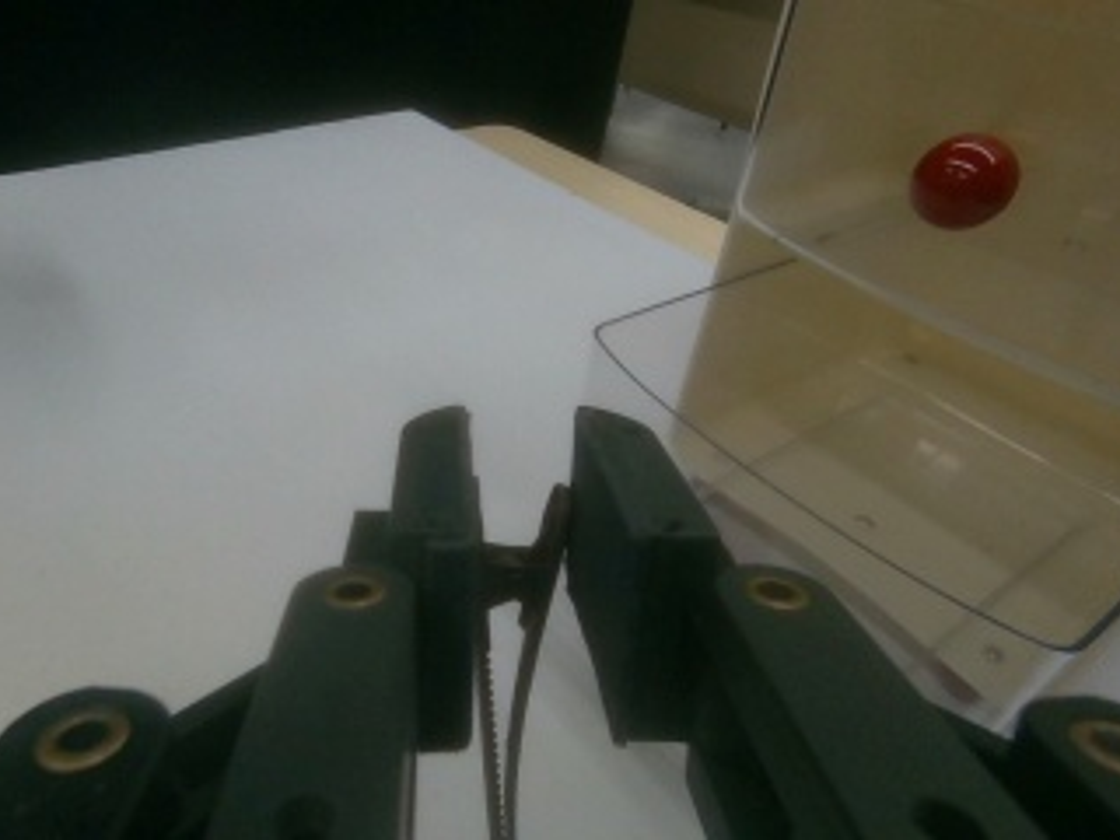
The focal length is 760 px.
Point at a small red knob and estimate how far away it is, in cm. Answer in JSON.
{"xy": [964, 183], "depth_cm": 13.4}
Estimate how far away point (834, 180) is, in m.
0.169
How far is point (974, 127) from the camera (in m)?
0.140
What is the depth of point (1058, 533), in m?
0.247
